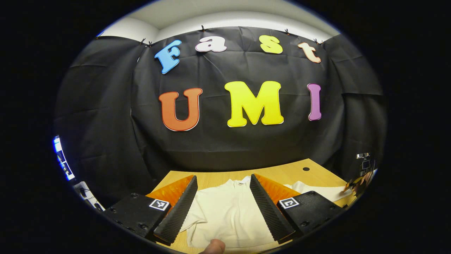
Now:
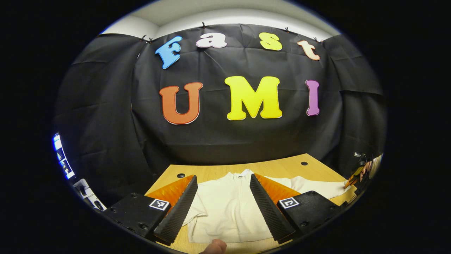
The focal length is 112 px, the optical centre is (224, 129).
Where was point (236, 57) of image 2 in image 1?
[236, 61]
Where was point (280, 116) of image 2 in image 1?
[282, 122]
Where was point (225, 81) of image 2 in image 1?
[225, 86]
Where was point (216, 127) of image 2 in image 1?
[216, 133]
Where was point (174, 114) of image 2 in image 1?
[174, 120]
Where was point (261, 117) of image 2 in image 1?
[263, 123]
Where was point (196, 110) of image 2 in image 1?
[195, 117]
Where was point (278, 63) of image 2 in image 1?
[279, 67]
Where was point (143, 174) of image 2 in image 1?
[143, 179]
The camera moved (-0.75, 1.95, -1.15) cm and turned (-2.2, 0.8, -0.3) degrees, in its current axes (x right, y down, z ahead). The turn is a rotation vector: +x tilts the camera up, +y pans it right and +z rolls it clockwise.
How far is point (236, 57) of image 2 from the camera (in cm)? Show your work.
Same point in image 1: (236, 61)
Lens distortion: too large to triangulate
Estimated depth ≈ 60.6 cm
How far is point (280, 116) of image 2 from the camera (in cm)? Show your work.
Same point in image 1: (282, 122)
Lens distortion: too large to triangulate
Estimated depth ≈ 66.5 cm
